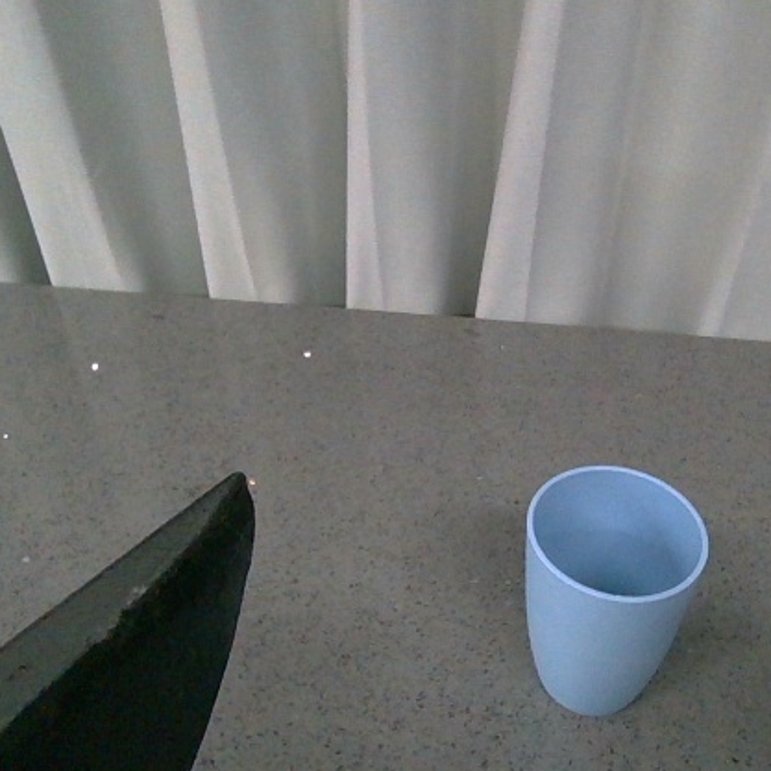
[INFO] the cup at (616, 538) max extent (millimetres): 114
